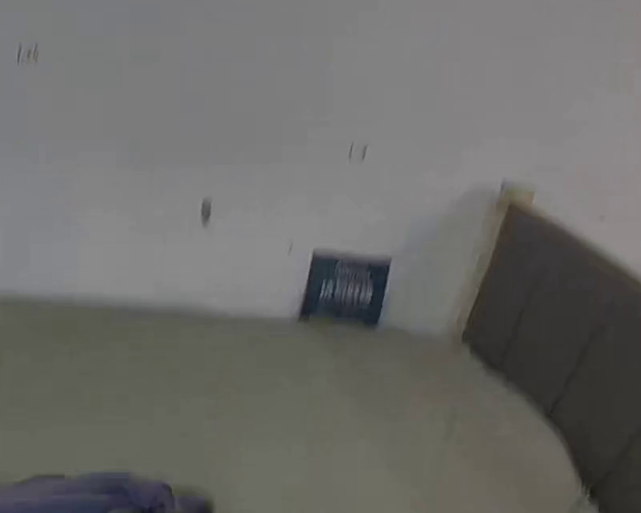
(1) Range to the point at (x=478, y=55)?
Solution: Seen from the camera, the point at (x=478, y=55) lies at a depth of 868 millimeters.
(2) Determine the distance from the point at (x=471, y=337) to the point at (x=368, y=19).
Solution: The estimated distance from the point at (x=368, y=19) to the point at (x=471, y=337) is 642 millimeters.
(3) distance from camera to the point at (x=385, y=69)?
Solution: The point at (x=385, y=69) is at a depth of 829 millimeters.
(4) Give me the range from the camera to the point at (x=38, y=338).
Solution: The camera is separated from the point at (x=38, y=338) by 608 millimeters.
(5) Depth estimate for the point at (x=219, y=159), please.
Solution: The point at (x=219, y=159) sits 801 millimeters from the camera.
